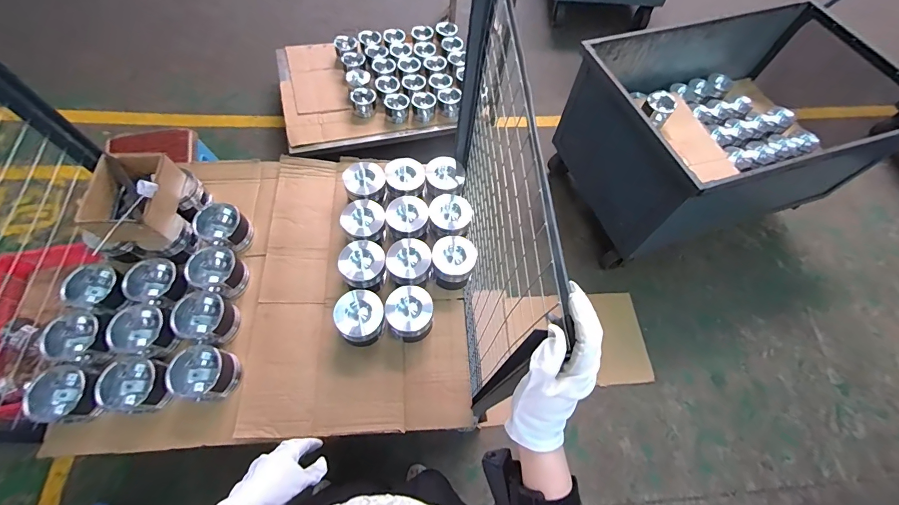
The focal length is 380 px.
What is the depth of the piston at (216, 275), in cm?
95.9
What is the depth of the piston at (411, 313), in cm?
93.1
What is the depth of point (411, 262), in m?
0.94
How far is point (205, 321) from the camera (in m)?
0.87
